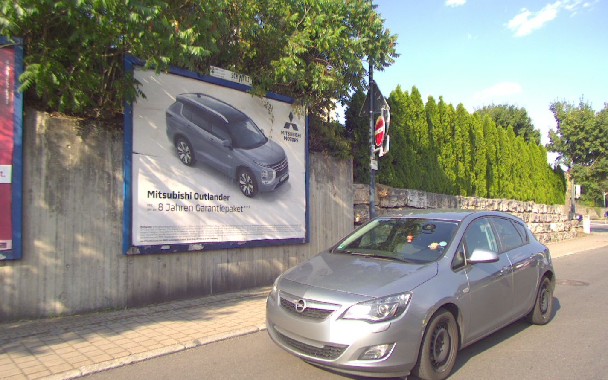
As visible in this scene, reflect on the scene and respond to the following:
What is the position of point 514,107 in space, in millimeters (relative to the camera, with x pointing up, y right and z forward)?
(6310, 16754, 34910)

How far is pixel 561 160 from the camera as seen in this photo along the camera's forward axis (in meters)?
26.5

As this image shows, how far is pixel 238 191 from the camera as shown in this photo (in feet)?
24.0

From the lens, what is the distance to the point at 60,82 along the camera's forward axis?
5187 mm

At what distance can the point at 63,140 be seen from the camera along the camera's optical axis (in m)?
5.57

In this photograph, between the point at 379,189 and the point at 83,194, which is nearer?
the point at 83,194

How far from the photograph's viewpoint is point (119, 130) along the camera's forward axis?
5938 mm

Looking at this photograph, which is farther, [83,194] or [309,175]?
[309,175]

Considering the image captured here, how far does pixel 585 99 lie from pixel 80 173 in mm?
26459

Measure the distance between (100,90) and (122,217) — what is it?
1.79 m

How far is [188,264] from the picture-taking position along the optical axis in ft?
21.5

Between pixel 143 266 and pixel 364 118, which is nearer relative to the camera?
pixel 143 266

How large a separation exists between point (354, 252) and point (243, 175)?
3.38 metres

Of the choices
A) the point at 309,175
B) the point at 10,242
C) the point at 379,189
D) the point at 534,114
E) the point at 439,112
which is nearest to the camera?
the point at 10,242

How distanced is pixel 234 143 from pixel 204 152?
0.62 metres

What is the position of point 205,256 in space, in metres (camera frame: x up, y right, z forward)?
(-1.05, -1.60, 6.79)

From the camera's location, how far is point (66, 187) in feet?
18.2

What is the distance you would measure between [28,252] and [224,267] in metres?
2.86

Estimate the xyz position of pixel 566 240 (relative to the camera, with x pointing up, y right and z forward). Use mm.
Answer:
(-2215, 11933, 19867)

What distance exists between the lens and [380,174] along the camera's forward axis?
1113 cm

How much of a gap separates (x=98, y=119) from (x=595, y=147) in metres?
26.6

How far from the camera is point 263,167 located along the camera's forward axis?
7.71m

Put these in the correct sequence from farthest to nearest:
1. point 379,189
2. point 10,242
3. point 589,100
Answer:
1. point 589,100
2. point 379,189
3. point 10,242
